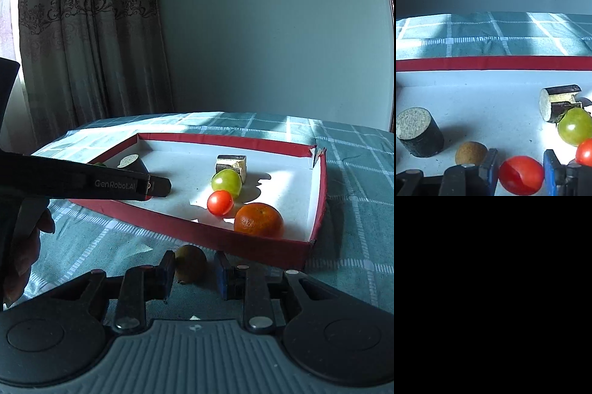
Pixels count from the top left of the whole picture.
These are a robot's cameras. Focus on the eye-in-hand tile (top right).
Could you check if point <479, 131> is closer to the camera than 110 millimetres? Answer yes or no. no
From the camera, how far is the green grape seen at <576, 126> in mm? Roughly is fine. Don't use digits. two hundred four millimetres
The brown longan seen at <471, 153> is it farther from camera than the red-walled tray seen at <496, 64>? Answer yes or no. no
